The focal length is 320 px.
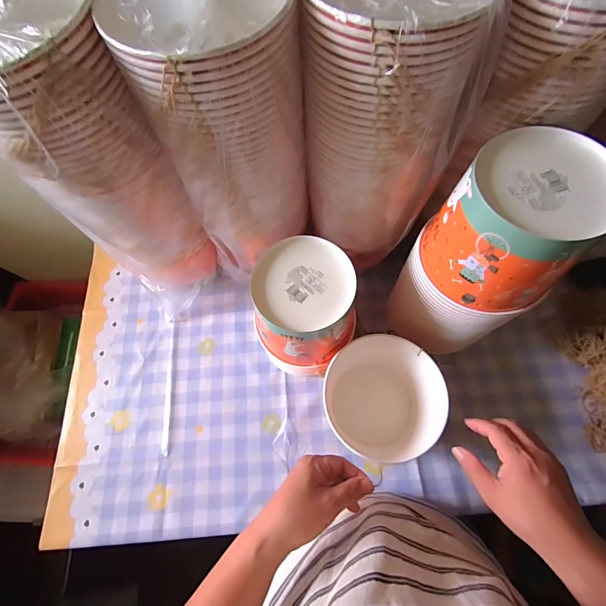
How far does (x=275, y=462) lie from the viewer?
1.742ft

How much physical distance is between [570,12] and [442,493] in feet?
1.904

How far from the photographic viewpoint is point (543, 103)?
0.305 metres

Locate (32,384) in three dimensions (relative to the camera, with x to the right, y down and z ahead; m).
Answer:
(-0.664, 0.201, 0.795)

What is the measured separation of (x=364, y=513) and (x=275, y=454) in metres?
0.197

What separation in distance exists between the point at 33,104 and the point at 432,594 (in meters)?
0.515

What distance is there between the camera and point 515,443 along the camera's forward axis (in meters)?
0.328

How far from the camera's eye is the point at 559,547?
0.285 metres

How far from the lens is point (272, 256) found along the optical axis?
42.3 cm

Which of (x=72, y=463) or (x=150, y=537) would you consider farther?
(x=72, y=463)

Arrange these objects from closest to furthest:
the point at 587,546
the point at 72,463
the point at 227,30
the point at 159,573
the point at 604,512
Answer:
the point at 227,30, the point at 587,546, the point at 72,463, the point at 604,512, the point at 159,573

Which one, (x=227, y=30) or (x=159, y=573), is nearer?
(x=227, y=30)

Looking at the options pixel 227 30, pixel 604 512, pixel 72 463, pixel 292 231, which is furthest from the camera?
pixel 604 512

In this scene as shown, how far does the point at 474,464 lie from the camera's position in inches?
13.76

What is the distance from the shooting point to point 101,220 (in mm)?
397

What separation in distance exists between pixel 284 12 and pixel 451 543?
52.5 centimetres

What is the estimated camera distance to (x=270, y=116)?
300 mm

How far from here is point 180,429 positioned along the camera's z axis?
21.88 inches

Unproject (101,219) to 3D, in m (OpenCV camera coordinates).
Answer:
(-0.248, -0.102, 0.397)

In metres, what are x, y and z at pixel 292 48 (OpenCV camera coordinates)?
(-0.009, -0.226, 0.286)

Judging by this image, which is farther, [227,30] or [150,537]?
[150,537]

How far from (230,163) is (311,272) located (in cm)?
16.0

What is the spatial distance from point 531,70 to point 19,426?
103.6cm
